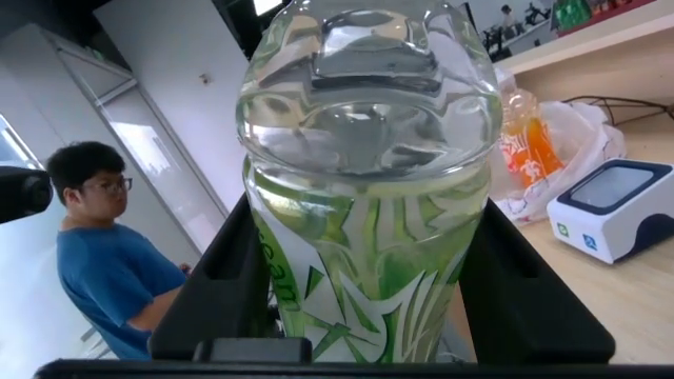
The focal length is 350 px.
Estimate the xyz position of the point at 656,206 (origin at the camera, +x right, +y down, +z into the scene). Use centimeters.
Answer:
(33.5, 1.8, 36.6)

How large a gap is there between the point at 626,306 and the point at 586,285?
0.154 feet

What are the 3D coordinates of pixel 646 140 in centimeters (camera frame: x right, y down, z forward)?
(47.9, -7.7, 54.1)

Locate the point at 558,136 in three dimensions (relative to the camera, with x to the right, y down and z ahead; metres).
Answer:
(0.357, -0.087, 0.560)

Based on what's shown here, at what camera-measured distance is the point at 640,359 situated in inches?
11.31

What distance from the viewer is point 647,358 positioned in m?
0.285

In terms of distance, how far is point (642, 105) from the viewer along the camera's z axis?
631mm

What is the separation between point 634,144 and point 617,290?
0.324 metres

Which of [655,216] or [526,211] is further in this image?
[526,211]

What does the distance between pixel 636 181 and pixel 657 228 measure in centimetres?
5.3

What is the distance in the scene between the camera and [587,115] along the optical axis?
0.564 meters

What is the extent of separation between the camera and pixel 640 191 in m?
0.364

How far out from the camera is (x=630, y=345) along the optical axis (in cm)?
30.0

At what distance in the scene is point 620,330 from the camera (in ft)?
1.035

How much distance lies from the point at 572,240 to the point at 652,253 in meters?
0.076

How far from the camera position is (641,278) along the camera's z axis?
34.7cm

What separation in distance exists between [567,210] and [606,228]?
57 mm

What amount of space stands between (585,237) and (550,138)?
0.205 meters

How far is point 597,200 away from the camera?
39.5 cm
